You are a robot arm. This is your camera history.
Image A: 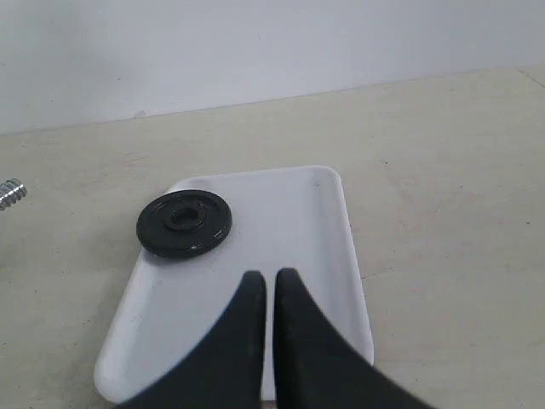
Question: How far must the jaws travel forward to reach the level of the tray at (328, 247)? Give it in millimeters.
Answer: 235

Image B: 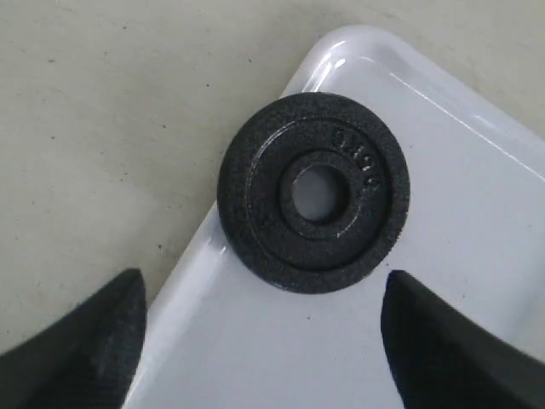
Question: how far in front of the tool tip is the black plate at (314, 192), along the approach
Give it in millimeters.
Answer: 76

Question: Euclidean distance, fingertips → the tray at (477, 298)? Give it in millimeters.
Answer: 149

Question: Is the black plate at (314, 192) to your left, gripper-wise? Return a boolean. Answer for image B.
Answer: false

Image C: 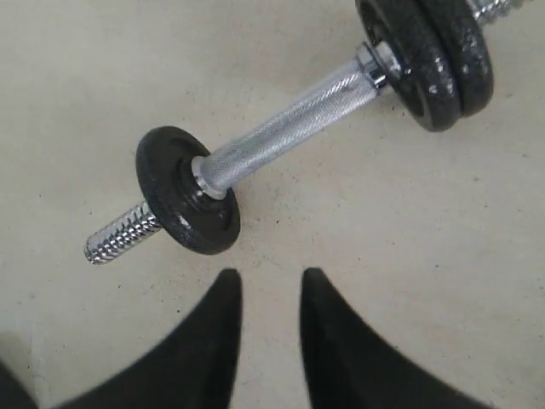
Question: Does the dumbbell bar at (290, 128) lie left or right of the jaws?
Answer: right

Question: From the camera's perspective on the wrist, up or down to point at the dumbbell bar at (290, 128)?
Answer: up

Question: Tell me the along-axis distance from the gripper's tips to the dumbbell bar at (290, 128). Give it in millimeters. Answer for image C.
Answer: 118

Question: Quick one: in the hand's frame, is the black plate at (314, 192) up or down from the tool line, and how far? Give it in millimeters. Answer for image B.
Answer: 3 up

